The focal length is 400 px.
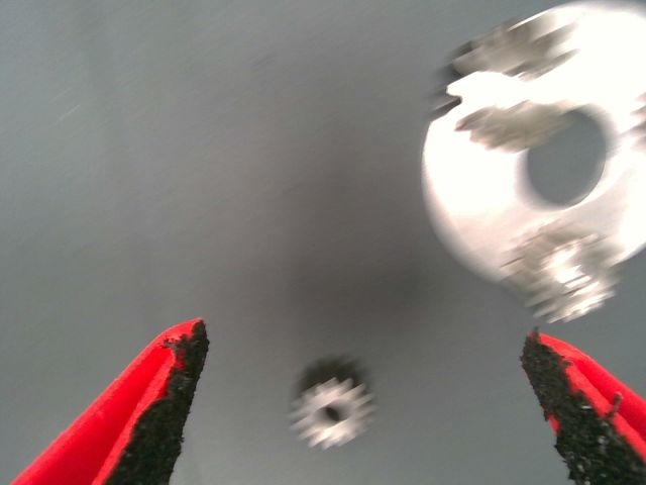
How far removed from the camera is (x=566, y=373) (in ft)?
0.261

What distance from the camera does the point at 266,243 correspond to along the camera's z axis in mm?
211

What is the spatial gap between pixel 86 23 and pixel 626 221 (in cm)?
28.7

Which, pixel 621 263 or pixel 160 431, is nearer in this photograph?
pixel 160 431

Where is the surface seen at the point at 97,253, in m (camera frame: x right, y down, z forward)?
(-0.124, 0.003, 0.208)

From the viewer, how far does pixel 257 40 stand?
18.2 cm

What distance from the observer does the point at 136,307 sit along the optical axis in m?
0.218

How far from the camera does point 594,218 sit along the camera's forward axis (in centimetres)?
21.1

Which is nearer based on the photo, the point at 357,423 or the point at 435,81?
the point at 435,81

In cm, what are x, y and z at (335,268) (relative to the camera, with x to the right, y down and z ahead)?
(0.3, 1.1, 21.8)

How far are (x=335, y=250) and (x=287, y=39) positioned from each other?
4.16 inches

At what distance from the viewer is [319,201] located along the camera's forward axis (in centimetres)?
20.6

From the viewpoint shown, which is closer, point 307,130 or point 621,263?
point 307,130

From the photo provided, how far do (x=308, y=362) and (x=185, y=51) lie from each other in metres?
0.177

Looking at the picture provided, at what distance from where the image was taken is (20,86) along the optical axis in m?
0.184

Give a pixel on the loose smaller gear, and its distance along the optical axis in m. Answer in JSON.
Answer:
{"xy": [332, 412], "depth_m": 0.247}

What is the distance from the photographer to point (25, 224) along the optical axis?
20.3 cm

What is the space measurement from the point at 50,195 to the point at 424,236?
195 mm
